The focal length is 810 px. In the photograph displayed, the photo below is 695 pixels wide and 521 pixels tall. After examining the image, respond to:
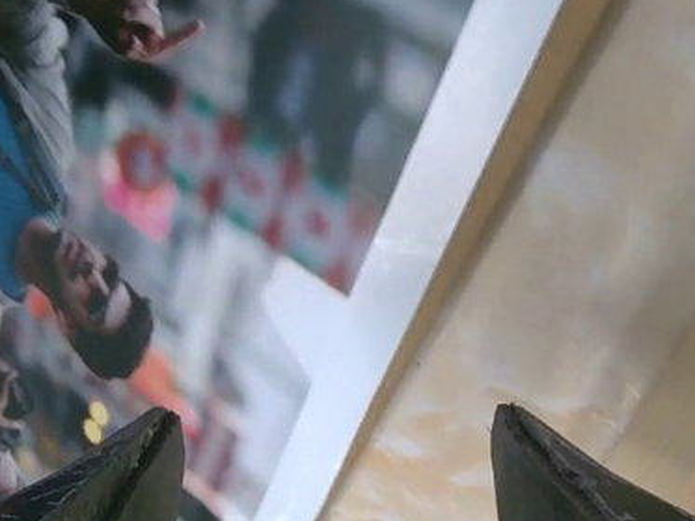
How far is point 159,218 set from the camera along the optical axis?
22.7 cm

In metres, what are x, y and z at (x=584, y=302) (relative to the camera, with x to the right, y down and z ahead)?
(0.050, 0.009, 0.170)

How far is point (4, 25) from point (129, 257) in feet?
0.260

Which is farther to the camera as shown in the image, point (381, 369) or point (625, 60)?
point (381, 369)

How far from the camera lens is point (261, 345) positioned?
21.6 centimetres

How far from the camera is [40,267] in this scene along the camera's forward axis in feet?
0.853

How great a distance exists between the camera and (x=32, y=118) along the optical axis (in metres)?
0.247

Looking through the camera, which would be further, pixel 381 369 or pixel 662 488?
pixel 381 369

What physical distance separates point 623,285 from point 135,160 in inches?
5.34

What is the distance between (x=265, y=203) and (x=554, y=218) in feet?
0.241

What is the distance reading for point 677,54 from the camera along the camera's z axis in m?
0.151

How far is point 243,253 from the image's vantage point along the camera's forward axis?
0.699ft

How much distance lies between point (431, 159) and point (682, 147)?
51 millimetres

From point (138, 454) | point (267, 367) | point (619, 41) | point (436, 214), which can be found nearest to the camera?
point (138, 454)

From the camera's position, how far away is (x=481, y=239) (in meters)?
0.180

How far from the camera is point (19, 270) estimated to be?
267 mm

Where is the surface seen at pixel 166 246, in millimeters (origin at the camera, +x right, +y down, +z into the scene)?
(-51, -4, 228)

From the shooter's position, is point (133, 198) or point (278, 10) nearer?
point (278, 10)

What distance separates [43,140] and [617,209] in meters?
0.170

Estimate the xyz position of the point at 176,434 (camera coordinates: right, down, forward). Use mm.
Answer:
(-30, 31, 141)

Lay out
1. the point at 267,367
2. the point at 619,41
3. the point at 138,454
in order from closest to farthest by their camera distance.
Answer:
the point at 138,454
the point at 619,41
the point at 267,367

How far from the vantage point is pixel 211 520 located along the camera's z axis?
24.2cm

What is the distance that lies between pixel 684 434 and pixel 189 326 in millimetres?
134
